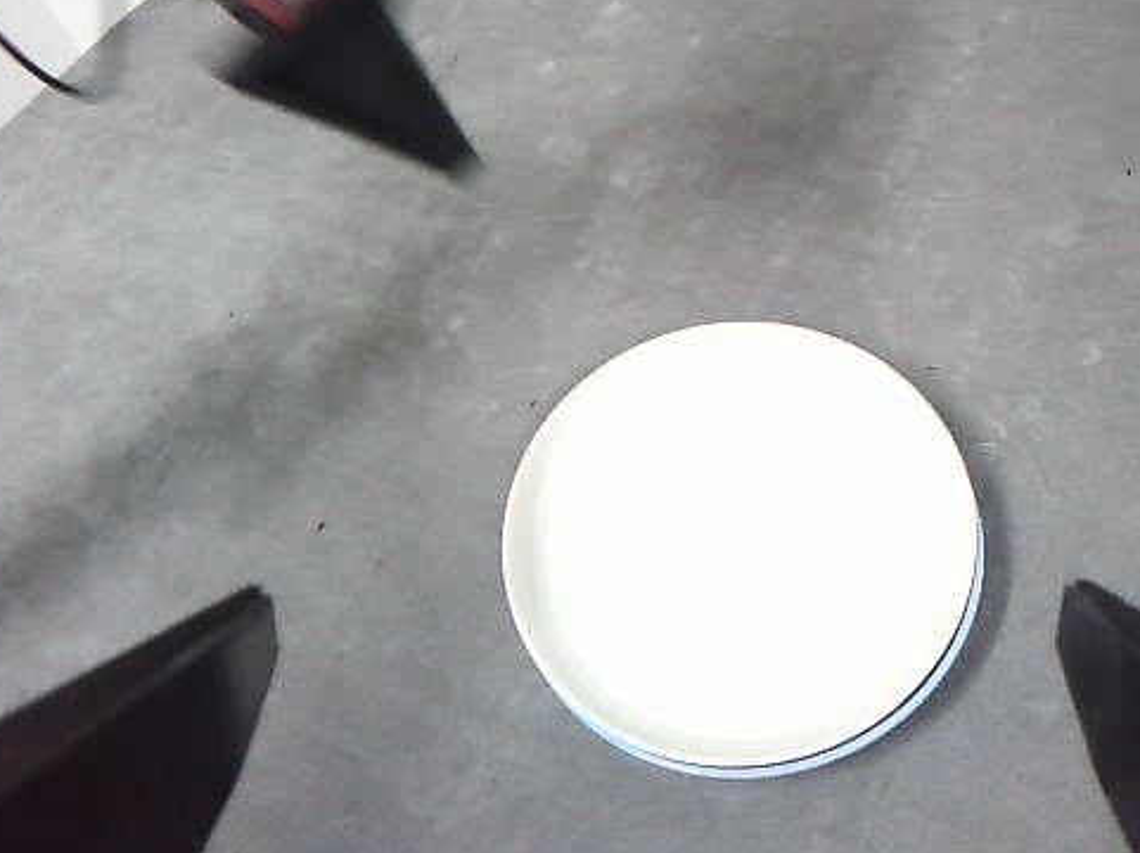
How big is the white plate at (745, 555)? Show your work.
Physical size ≈ 20.5 cm
Edges: (503, 548), (980, 548)
Size in pixels = 980 − 503 = 477 px
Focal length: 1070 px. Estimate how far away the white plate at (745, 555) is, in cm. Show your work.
Distance = focal length × physical size ÷ size in pixels = 1070 × 20.5 ÷ 477 = 46.0 cm
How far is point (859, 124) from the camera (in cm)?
63.6
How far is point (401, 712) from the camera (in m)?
0.467
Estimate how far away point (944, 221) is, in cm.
57.7
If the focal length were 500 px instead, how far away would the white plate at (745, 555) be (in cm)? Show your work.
Distance = focal length × physical size ÷ size in pixels = 500 × 20.5 ÷ 477 = 21.5 cm
